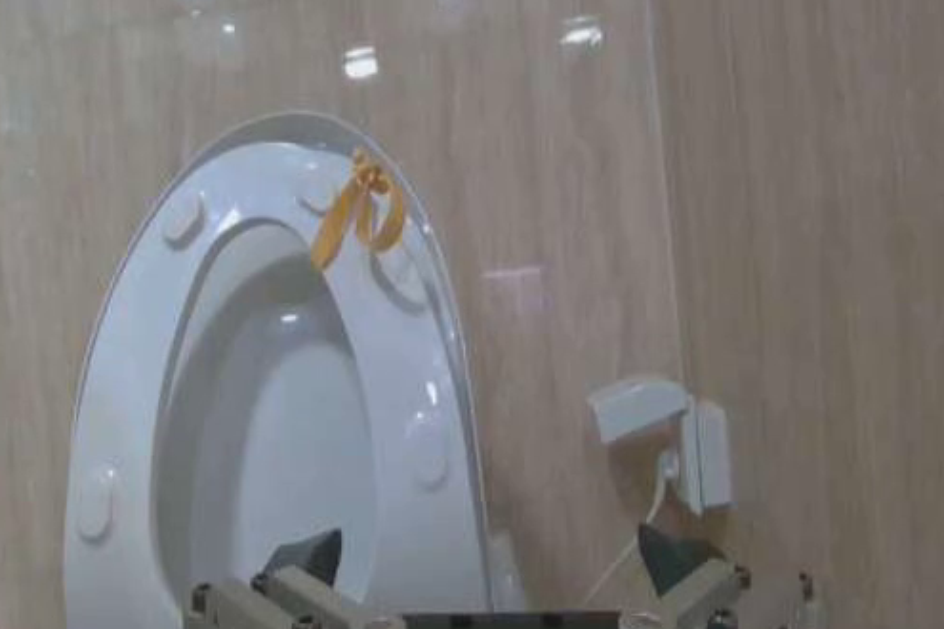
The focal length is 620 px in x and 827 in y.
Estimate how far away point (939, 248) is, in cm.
39.7
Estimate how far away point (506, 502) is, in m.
0.878
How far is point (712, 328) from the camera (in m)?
0.813
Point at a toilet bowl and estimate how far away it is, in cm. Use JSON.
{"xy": [269, 401], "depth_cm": 63.7}
